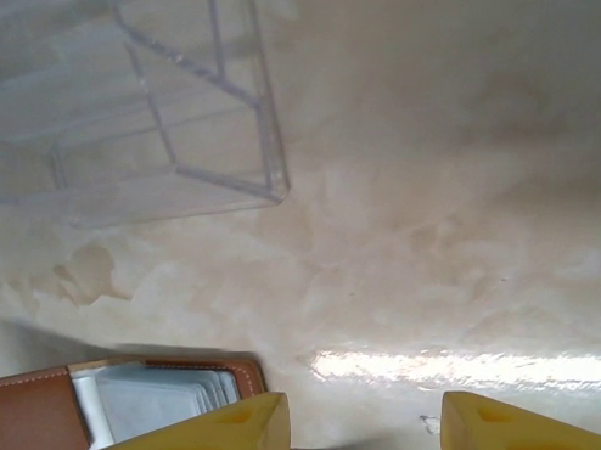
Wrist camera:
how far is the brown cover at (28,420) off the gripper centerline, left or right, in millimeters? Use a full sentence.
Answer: Measured left/right from the fingertips, the brown cover at (28,420) sits 160 millimeters left.
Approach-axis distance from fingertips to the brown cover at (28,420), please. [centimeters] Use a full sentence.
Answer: Along where the gripper points, the separation between its tips and the brown cover at (28,420) is 9.7 centimeters.
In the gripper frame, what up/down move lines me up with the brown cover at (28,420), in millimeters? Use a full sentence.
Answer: The gripper's vertical error to the brown cover at (28,420), expressed in its own frame, is 106 millimeters down.
